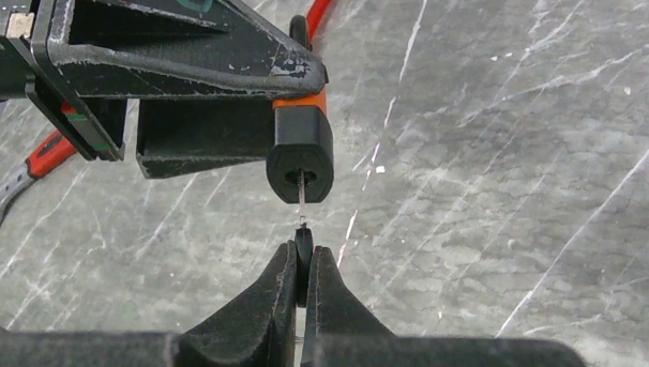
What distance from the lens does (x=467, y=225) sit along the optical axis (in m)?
0.330

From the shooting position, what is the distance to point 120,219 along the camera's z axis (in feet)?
1.499

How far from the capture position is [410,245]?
1.117 feet

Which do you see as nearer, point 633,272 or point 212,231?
point 633,272

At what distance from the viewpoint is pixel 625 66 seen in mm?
322

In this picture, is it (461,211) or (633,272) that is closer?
(633,272)

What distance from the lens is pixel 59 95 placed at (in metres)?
0.158

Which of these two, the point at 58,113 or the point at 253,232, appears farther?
the point at 253,232

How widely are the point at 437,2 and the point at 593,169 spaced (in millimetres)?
186

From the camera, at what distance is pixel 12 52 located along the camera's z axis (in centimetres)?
14.1

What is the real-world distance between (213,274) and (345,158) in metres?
0.150

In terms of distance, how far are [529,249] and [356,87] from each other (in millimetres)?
191

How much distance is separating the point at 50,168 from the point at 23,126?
9.9 cm

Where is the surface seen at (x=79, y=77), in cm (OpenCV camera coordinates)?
(-7.5, -3.2, 14.3)

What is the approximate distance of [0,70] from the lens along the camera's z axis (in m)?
0.171

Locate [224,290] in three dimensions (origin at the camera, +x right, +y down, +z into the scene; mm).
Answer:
(-84, 90, 388)

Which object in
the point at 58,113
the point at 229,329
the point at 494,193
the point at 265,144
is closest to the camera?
the point at 229,329

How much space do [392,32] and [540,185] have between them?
179 millimetres

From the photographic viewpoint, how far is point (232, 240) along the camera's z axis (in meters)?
0.400

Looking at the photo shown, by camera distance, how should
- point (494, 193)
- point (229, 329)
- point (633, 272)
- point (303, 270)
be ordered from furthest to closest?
point (494, 193)
point (633, 272)
point (303, 270)
point (229, 329)

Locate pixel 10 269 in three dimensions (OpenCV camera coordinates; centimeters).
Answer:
(-34.2, 9.3, 49.8)

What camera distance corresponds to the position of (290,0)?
45.8cm

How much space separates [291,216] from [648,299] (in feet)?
0.826
